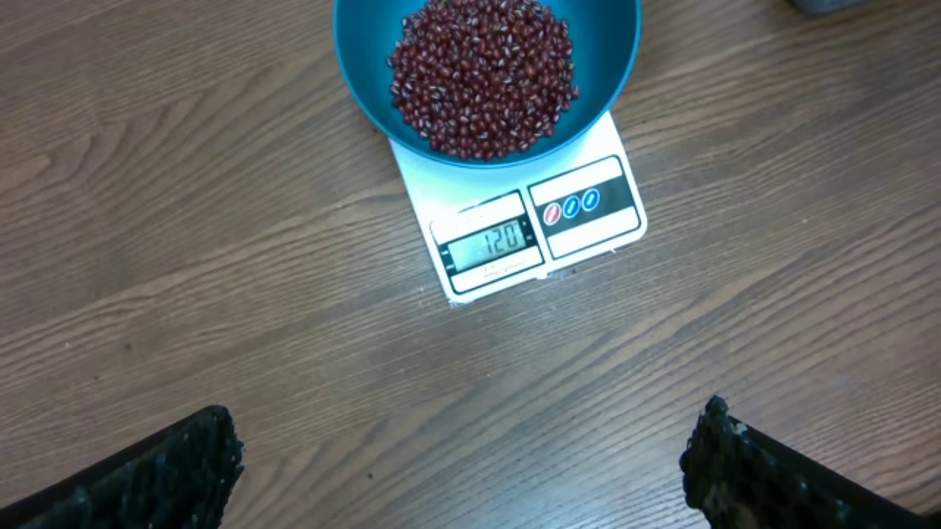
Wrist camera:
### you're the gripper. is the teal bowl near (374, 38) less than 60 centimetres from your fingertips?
yes

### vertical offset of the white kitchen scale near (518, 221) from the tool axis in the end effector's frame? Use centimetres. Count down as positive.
4.8

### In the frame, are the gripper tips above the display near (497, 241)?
no

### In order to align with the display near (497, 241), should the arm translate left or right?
right

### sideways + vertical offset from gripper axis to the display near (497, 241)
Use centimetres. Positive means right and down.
[1.8, 6.1]

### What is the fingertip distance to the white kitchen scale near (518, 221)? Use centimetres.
25.3

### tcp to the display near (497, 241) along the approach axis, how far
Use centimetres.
24.1

